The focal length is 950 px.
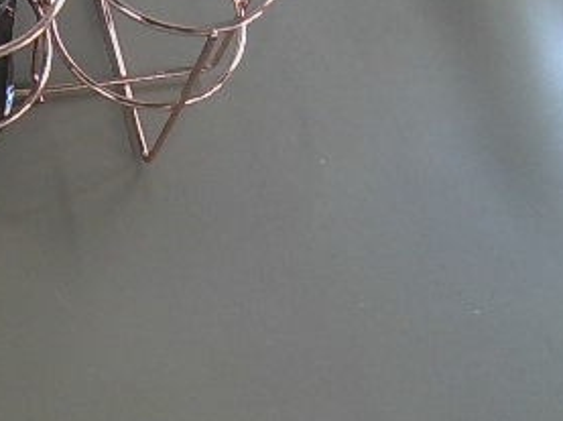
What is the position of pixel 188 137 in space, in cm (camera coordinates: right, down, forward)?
(-4.6, -3.6, 46.7)

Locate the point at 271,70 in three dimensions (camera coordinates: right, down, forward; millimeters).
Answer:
(-6, -71, 497)

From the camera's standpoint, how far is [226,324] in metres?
0.439

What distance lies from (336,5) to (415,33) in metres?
0.046

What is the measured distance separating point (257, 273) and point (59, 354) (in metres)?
0.104

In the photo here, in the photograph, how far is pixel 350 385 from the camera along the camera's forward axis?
0.450 metres

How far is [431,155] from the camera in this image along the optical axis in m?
0.512

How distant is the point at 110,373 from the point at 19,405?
4.3cm

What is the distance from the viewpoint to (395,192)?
49.7 cm

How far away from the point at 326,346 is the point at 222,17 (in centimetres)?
17.7

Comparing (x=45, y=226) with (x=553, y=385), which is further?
(x=553, y=385)

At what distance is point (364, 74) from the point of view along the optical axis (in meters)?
0.516

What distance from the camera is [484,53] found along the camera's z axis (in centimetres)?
54.8

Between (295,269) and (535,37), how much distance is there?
0.678 feet

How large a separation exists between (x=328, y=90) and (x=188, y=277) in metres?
0.130

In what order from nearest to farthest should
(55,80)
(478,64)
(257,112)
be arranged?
(55,80), (257,112), (478,64)

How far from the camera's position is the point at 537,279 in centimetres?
50.8

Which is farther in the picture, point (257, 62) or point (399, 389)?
point (257, 62)

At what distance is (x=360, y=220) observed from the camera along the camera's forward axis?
0.484 metres

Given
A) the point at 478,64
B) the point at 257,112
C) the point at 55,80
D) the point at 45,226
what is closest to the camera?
the point at 45,226

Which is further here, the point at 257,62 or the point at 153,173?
the point at 257,62

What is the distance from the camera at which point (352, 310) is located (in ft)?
1.524

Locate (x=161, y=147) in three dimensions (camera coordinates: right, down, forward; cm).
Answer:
(-5.8, -3.1, 46.0)
